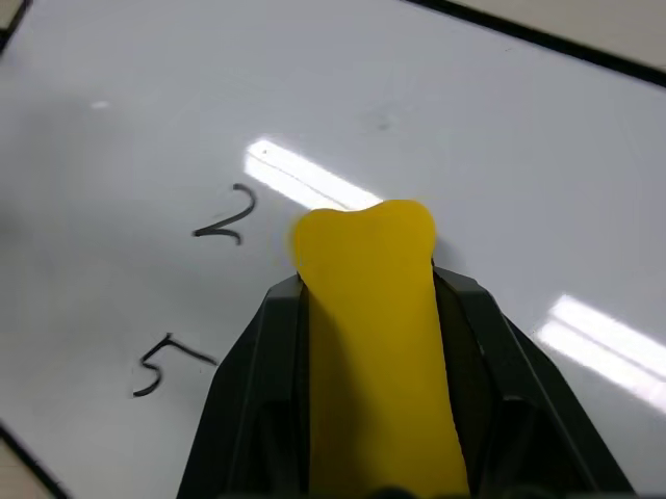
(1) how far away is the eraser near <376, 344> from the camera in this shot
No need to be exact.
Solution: ~9 cm
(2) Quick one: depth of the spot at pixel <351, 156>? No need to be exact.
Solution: ~13 cm
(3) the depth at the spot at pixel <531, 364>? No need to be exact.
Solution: ~7 cm
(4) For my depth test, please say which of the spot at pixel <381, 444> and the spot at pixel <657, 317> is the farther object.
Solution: The spot at pixel <657, 317>
